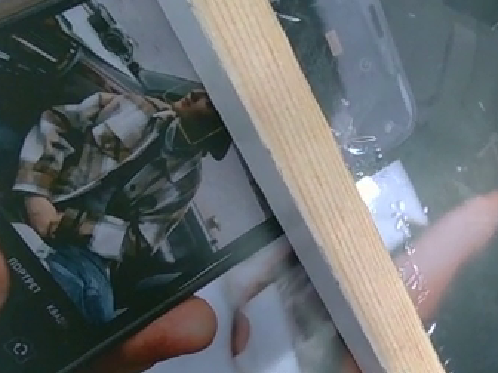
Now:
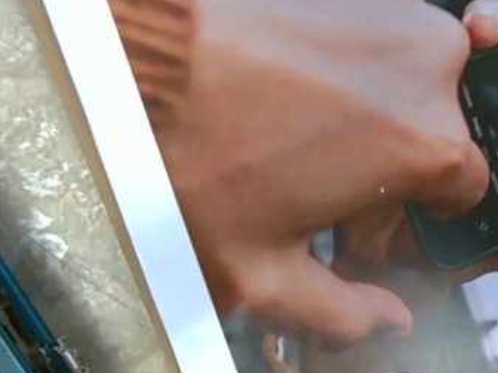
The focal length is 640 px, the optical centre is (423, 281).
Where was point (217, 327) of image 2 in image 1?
out of view
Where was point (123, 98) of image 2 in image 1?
out of view
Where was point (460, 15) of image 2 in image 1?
out of view
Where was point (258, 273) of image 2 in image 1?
out of view
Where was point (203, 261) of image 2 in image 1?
out of view
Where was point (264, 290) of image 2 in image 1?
out of view
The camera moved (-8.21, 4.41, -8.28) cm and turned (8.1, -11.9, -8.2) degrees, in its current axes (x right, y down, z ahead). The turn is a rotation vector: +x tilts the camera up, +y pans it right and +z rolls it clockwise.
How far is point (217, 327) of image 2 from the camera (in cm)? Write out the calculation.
In image 1: out of view, so can't triangulate
Depth by eye ≈ 20.5 cm
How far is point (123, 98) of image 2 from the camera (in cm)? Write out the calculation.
In image 1: out of view, so can't triangulate
Depth by eye ≈ 18.8 cm
